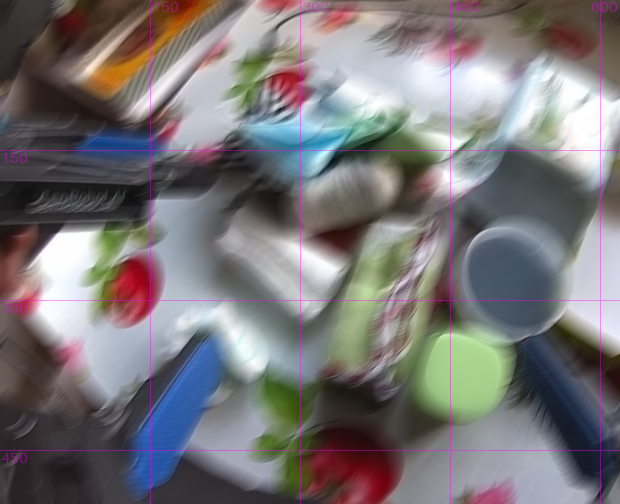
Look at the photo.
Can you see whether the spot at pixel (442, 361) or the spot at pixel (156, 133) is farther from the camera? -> the spot at pixel (156, 133)
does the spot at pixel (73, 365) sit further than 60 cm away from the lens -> no
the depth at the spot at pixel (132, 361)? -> 29.5 cm
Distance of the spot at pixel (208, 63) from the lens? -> 39.9 cm
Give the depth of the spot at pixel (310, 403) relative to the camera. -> 24.6 cm
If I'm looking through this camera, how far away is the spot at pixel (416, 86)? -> 31.8 cm
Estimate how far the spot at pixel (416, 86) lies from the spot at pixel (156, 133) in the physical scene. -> 29.8 cm
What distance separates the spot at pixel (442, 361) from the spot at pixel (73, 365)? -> 34.9 cm
